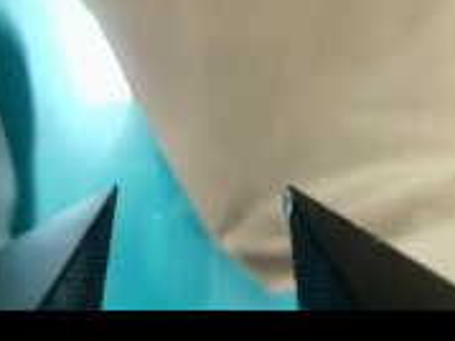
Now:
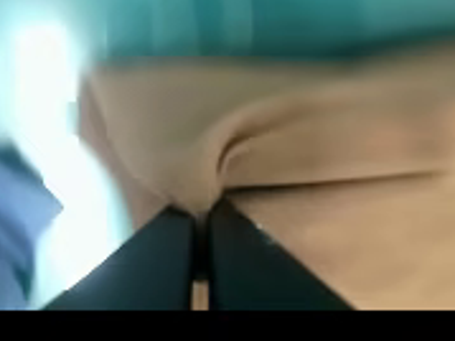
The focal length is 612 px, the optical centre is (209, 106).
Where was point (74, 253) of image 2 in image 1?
out of view
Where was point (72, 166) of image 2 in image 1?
out of view
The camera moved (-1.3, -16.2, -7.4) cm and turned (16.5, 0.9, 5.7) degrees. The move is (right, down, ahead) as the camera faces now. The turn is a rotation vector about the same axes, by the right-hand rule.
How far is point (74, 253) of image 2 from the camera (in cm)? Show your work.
Same point in image 1: out of view, so can't triangulate
Depth by eye ≈ 27.9 cm
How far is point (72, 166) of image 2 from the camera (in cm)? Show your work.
Same point in image 1: out of view, so can't triangulate
Depth by eye ≈ 27.6 cm
